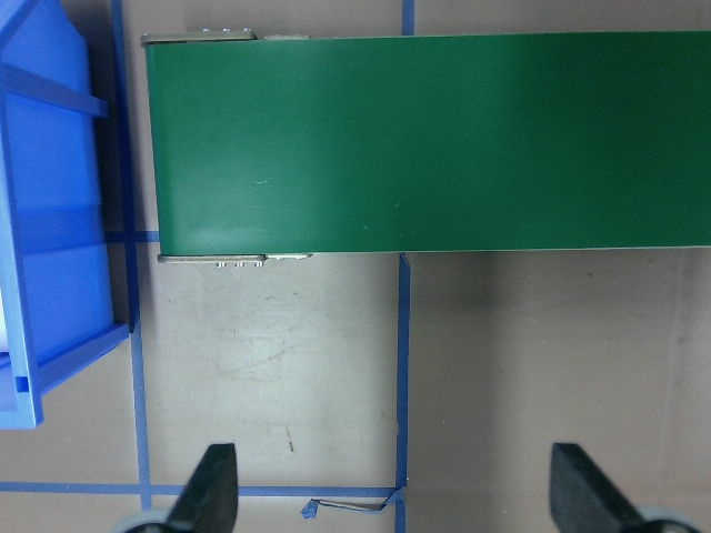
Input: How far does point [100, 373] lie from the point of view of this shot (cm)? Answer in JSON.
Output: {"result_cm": 46.8}
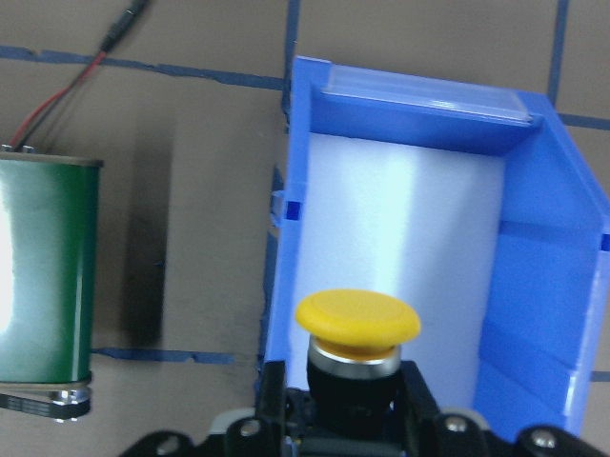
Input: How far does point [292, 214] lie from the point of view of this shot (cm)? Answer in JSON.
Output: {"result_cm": 24.2}
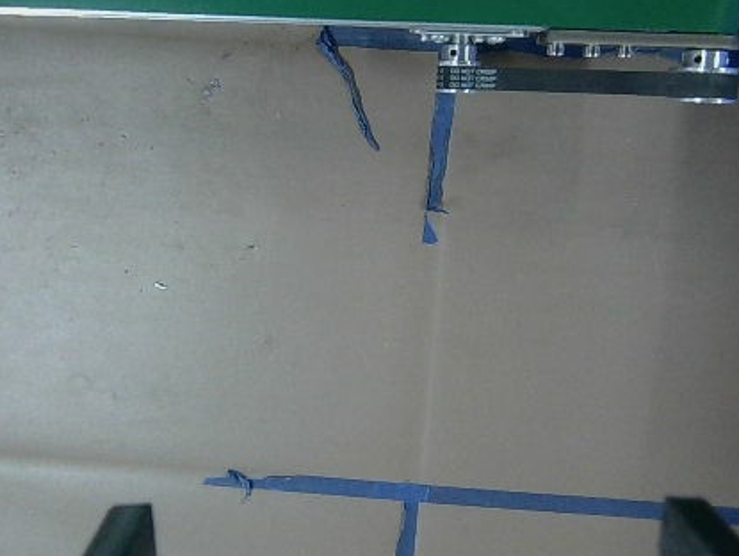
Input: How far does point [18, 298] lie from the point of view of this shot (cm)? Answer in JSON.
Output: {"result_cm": 44.0}
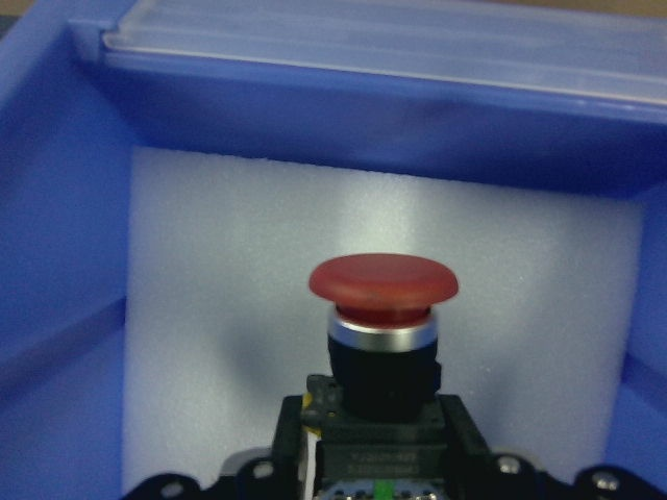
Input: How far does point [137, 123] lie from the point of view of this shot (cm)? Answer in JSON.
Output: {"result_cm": 15.0}
